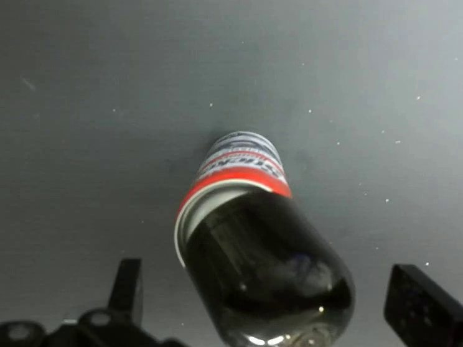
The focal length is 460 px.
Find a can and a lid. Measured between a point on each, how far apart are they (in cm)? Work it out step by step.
Can: at (239, 165), depth: about 20.4 cm
Lid: at (272, 267), depth: about 14.4 cm
Offset in the image plane: about 4.1 cm
Depth offset = 20.4 - 14.4 = 6.0 cm
Total distance = sqrt(offset in the image plane^2 + depth offset^2) = sqrt(4.1^2 + 6.0^2) = 7.3 cm
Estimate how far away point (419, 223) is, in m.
0.318
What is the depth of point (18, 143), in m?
0.339
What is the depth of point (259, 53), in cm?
29.6
